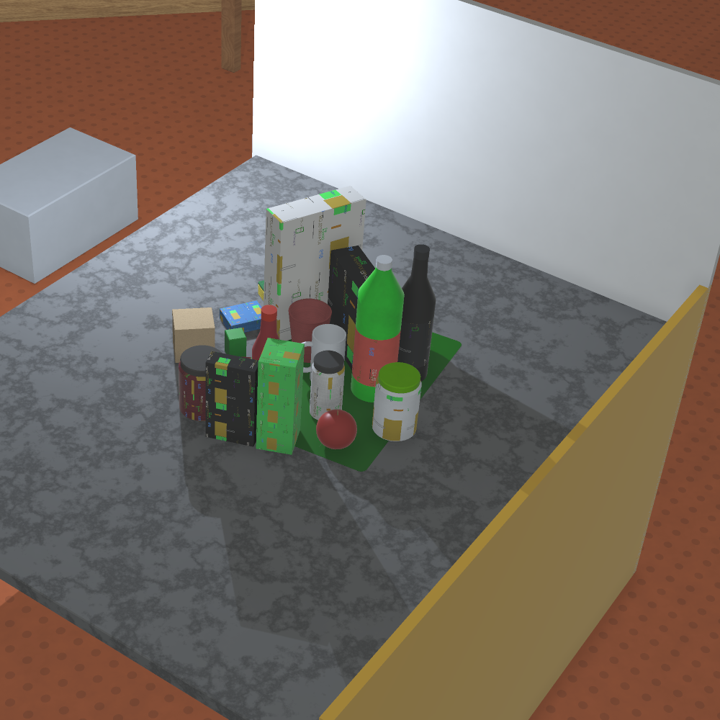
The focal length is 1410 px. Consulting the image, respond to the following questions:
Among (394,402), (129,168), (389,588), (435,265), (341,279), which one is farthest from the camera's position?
(129,168)

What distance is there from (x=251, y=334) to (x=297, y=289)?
154 mm

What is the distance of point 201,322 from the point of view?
2815 mm

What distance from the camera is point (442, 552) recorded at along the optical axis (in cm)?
246.7

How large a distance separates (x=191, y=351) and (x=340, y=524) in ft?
1.481

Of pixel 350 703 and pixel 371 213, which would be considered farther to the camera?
pixel 371 213

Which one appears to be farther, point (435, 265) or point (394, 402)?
point (435, 265)

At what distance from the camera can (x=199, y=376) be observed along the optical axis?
103.60 inches

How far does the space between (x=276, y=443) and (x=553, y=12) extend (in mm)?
4047

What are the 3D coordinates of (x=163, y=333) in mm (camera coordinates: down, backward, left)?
(-56, -2916, 409)

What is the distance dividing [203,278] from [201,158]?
1.986 m

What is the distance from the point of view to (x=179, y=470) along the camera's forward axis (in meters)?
2.590

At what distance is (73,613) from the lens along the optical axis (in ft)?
7.562

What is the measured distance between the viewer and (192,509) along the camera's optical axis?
251.2 centimetres

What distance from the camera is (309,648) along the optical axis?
2.277 meters

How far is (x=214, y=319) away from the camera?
2.965 meters

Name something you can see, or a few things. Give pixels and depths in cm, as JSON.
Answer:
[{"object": "bottle", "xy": [376, 327], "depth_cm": 266.8}, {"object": "box", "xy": [242, 316], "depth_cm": 293.7}]

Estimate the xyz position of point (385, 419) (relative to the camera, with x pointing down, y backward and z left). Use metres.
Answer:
(0.112, -2.657, -0.048)
